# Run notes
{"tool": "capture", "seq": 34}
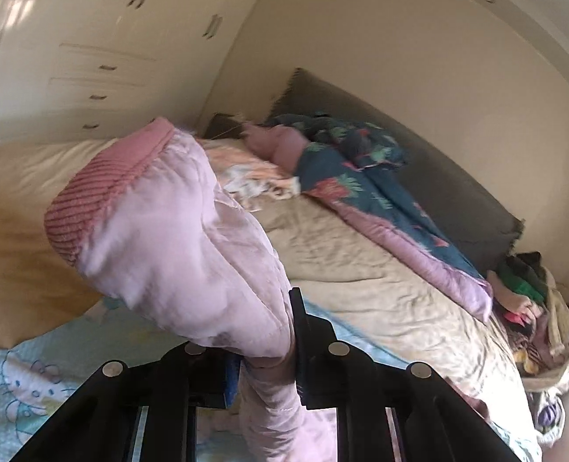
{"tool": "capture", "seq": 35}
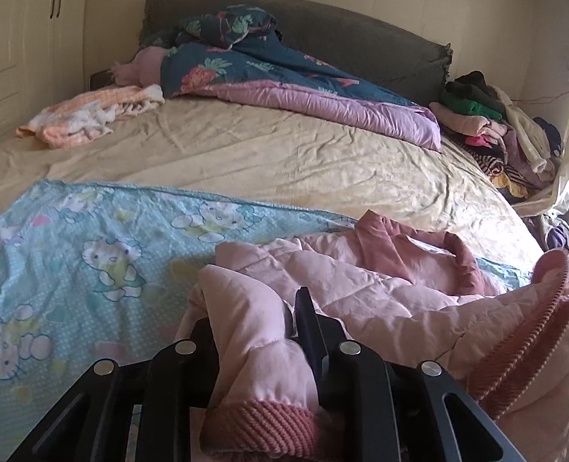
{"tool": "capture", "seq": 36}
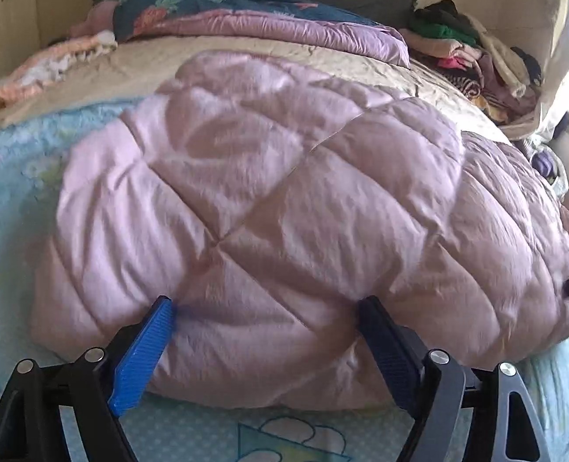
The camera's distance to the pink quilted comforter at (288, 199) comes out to 11 cm.
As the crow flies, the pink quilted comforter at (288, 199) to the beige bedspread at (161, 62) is 63 cm.
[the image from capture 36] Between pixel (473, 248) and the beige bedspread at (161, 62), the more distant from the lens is the beige bedspread at (161, 62).
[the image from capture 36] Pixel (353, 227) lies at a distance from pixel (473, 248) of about 7 cm.
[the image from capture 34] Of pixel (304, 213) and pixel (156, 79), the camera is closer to pixel (304, 213).
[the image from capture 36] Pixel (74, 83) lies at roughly 43 cm from the camera.
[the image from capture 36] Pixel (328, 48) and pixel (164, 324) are 108 cm apart.
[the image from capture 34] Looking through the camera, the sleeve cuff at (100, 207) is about 5 cm away.
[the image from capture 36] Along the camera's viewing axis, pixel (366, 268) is 11 cm out.
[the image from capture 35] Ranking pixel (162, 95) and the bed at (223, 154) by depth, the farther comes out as pixel (162, 95).
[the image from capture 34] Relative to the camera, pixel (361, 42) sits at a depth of 174 cm.
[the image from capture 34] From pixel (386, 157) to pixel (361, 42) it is 126 cm.
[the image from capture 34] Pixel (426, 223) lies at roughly 126 cm from the camera.
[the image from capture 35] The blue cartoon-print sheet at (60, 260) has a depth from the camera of 26 cm.
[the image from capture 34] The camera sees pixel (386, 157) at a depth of 125 cm.
